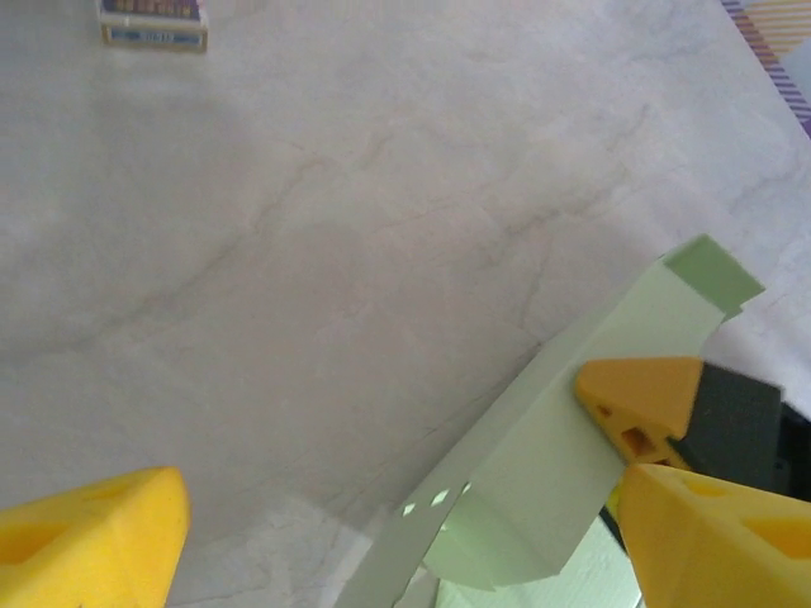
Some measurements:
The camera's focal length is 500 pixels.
To get the box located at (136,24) straight ahead of the gripper, up or down in its camera view?
Up.
Lateral offset direction of the box relative to the TCP: left or right?
Left.
Along the approach axis only, how far from the fingertips to the box?
Around 26.4cm.
